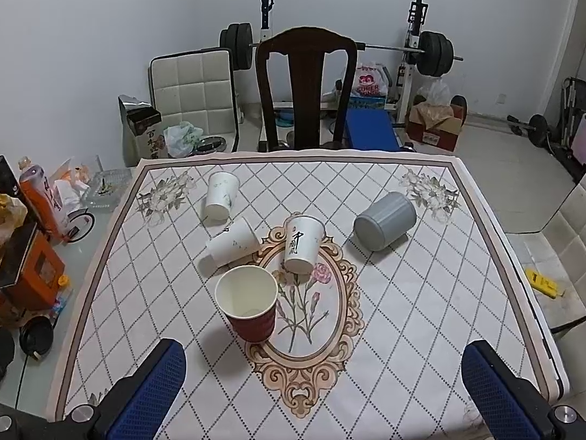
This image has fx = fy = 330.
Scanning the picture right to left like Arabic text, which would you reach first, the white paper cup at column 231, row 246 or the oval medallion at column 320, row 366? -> the oval medallion
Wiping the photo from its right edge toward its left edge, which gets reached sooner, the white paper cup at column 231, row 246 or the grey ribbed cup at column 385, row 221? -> the grey ribbed cup
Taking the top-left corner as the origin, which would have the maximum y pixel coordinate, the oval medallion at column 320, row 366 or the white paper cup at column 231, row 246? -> the oval medallion
